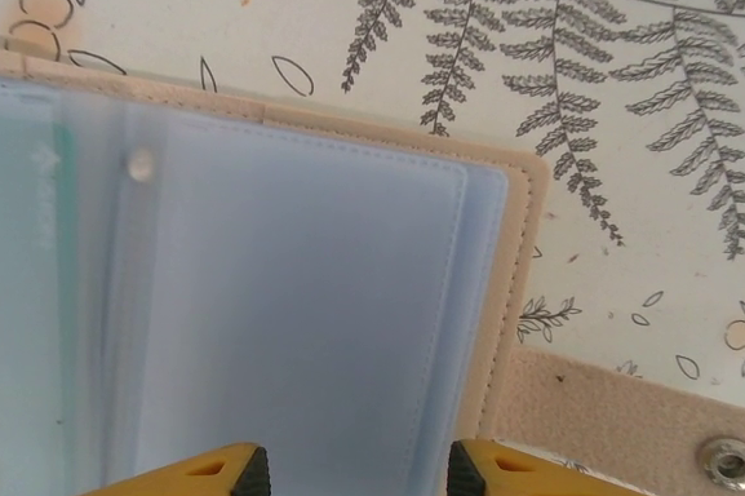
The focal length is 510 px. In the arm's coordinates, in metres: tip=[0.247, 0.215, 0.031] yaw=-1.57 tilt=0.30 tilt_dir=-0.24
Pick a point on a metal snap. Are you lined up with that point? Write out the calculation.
Metal snap: at (732, 464)
Going straight down, the gripper lands at: (354, 429)
Gap right in the picture ≈ 0.094 m
Gap up in the picture ≈ -0.017 m
Picture right, in the arm's axes = (cos(yaw), sin(yaw)) = (cos(-1.57), sin(-1.57)) = (0.001, -1.000)
Picture up, in the arm's axes = (-sin(yaw), cos(yaw)) = (1.000, 0.001)
Move = gap right * picture right + gap up * picture up = 0.094 * (0.001, -1.000) + (-0.017) * (1.000, 0.001) = (-0.017, -0.094) m
New position = tip + move = (0.247, 0.215) + (-0.017, -0.094) = (0.230, 0.121) m
Distance to move = sqrt((-0.017)^2 + (-0.094)^2) = 0.096 m
Lined up (within 0.02 m)? 0.096 >= 0.02, so no
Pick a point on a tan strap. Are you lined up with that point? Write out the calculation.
Tan strap: at (634, 430)
Going straight down, the gripper lands at: (354, 429)
Gap right in the picture ≈ 0.067 m
Gap up in the picture ≈ -0.006 m
Picture right, in the arm's axes = (cos(yaw), sin(yaw)) = (cos(-1.57), sin(-1.57)) = (0.001, -1.000)
Picture up, in the arm's axes = (-sin(yaw), cos(yaw)) = (1.000, 0.001)
Move = gap right * picture right + gap up * picture up = 0.067 * (0.001, -1.000) + (-0.006) * (1.000, 0.001) = (-0.006, -0.067) m
New position = tip + move = (0.247, 0.215) + (-0.006, -0.067) = (0.241, 0.148) m
Distance to move = sqrt((-0.006)^2 + (-0.067)^2) = 0.067 m
Lined up (within 0.02 m)? 0.067 >= 0.02, so no
